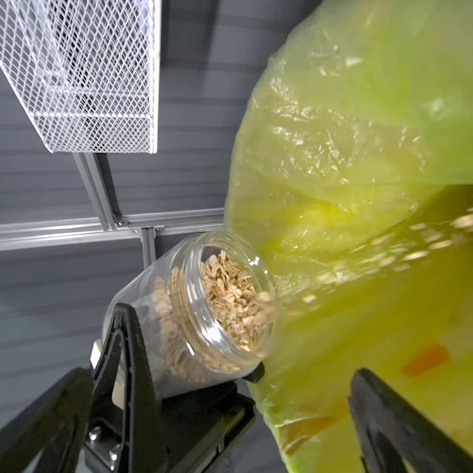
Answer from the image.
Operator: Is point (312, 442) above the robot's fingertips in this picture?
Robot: No.
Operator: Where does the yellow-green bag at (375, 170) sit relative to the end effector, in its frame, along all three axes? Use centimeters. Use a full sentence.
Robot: The move is 9.7 cm to the right, 4.5 cm up and 10.8 cm forward.
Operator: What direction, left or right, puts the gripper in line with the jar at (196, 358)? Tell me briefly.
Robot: I'd say left.
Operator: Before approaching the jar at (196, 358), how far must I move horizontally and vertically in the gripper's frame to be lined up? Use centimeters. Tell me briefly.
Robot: Go 1.5 cm to the left and 3.1 cm down.
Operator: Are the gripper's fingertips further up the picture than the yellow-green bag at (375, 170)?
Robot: No.
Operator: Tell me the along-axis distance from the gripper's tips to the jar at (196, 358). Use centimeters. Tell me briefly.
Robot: Approx. 3.5 cm.
